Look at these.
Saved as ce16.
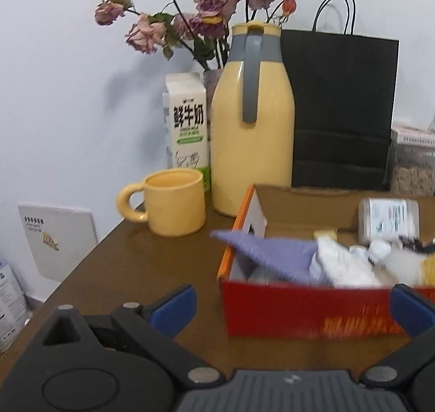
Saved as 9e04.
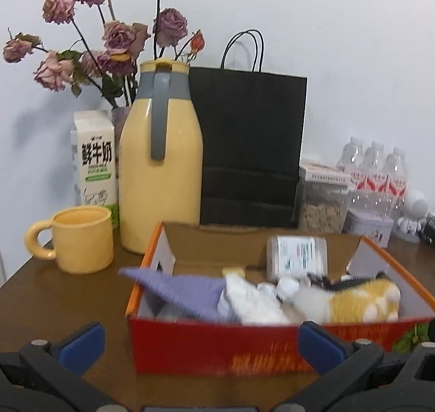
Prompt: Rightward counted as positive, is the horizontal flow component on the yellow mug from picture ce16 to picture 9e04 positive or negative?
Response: negative

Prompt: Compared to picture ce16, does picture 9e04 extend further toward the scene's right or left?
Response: right

